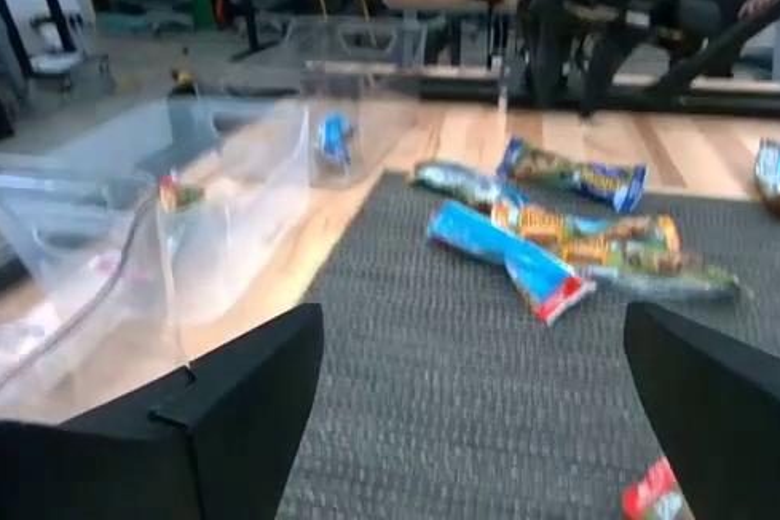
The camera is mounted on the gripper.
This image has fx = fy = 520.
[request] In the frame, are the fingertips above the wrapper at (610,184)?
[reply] No.
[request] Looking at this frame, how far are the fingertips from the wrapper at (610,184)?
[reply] It measures 0.37 metres.
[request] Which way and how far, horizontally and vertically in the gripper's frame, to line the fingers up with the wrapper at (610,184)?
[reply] Go 0.14 metres to the right and 0.05 metres down.
